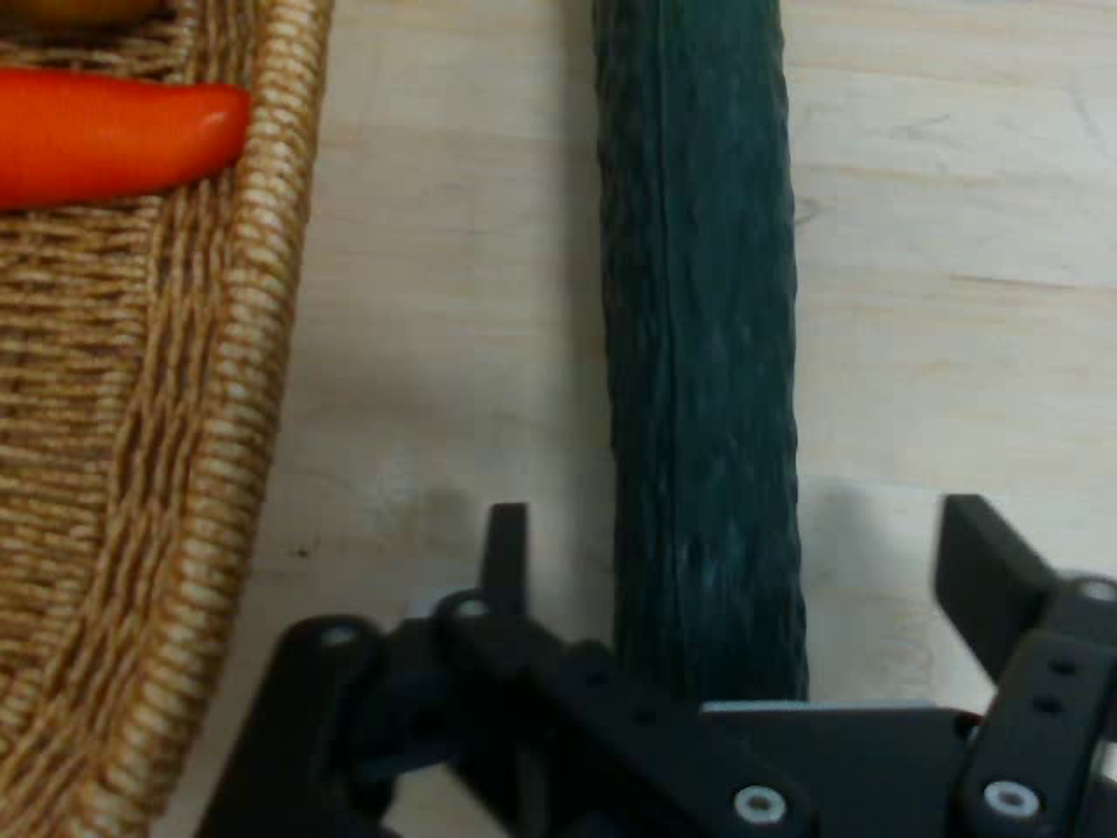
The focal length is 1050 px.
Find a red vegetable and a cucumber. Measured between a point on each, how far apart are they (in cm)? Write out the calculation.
Red vegetable: pixel (82, 138), depth: about 21.9 cm
Cucumber: pixel (692, 91), depth: about 22.1 cm
Difference in the image plane: about 12.6 cm
Depth difference = 22.1 - 21.9 = 0.2 cm
Distance = sqrt(difference in the image plane^2 + depth difference^2) = sqrt(12.6^2 + 0.2^2) = 12.6 cm
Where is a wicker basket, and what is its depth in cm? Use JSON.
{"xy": [149, 306], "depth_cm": 23.0}
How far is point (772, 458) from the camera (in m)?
0.204
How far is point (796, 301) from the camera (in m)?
0.243
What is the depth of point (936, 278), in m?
0.246
